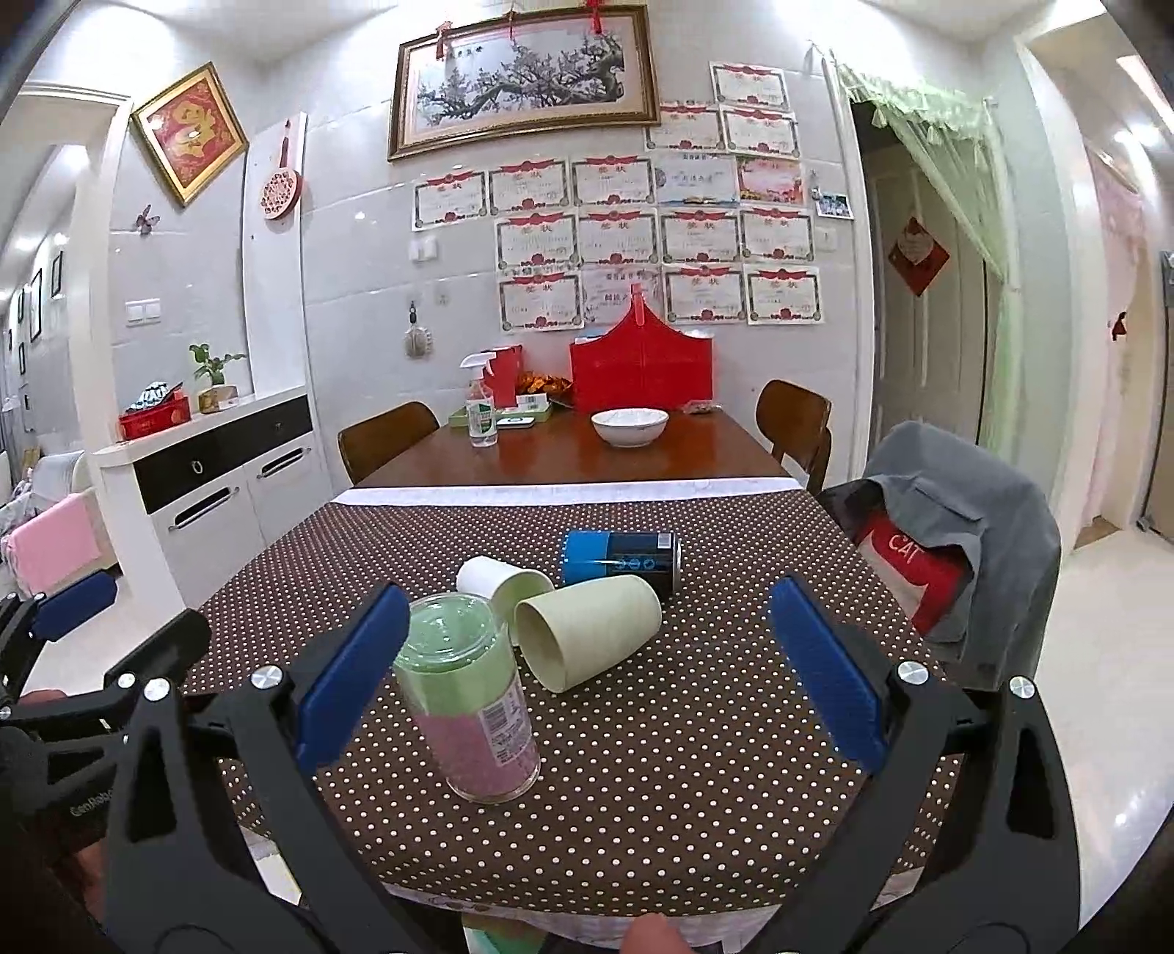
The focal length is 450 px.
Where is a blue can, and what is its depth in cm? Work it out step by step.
Position in the image: (593, 555)
Edge pixels: (563, 564), (680, 566)
Apparent size = sqrt((680 - 563)^2 + (566 - 564)^2) = 117 px
Physical size ≈ 11.3 cm
Distance = focal length * physical size / apparent size = 450 * 11.3 / 117 = 43.5 cm
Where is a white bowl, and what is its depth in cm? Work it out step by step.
Position in the image: (617, 435)
Edge pixels: (594, 427), (665, 427)
Apparent size = 665 - 594 = 71 px
Physical size ≈ 14.9 cm
Distance = focal length * physical size / apparent size = 450 * 14.9 / 71 = 94.4 cm
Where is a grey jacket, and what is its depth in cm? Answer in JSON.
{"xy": [947, 492], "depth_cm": 56.6}
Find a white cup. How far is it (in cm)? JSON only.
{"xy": [577, 630], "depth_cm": 30.5}
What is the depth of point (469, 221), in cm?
136.2
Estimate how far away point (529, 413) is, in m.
1.29
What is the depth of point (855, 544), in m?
0.73
